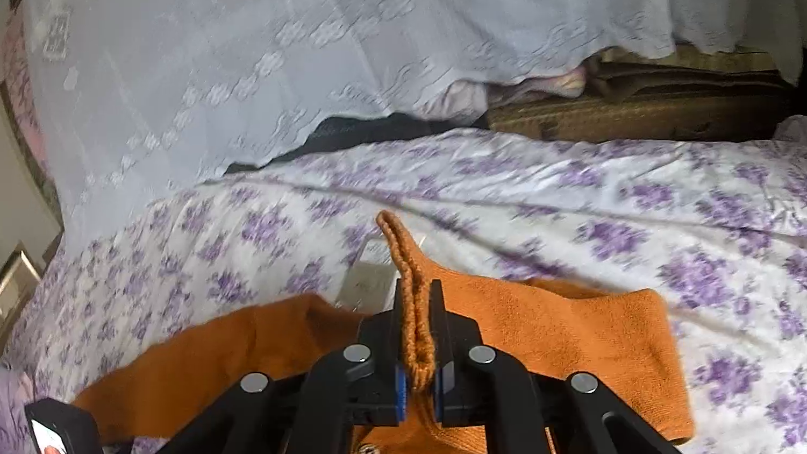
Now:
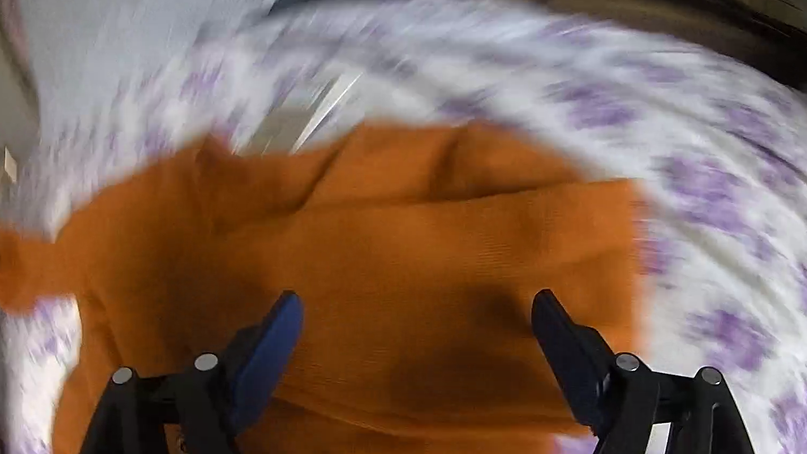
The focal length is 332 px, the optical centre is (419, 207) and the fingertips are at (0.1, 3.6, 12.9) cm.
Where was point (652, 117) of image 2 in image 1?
[655, 236]
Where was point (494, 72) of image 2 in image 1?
[536, 224]
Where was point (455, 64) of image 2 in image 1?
[504, 220]
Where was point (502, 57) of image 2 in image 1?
[539, 208]
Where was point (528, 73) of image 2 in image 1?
[560, 221]
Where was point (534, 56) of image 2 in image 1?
[562, 205]
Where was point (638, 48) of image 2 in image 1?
[637, 172]
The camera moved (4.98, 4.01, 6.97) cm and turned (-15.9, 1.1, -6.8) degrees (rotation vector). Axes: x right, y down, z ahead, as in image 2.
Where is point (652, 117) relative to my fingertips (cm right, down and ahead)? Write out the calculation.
In image 1: (655, 236)
Lens distortion: too large to triangulate
Depth by eye ≈ 16.7 cm
Right of the camera ≈ 14.8 cm
Down from the camera ≈ -5.7 cm
Offset = (right, down, depth) − fingertips = (14.8, -5.7, 16.7) − (0.1, 3.6, 12.9) = (14.7, -9.3, 3.8) cm
Between the fingers? no
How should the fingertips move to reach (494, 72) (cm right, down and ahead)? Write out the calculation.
In image 1: (536, 224)
Lens distortion: too large to triangulate
Depth by eye ≈ 21.0 cm
Right of the camera ≈ 5.2 cm
Down from the camera ≈ -9.2 cm
Offset = (right, down, depth) − fingertips = (5.2, -9.2, 21.0) − (0.1, 3.6, 12.9) = (5.1, -12.8, 8.1) cm
Between the fingers? no
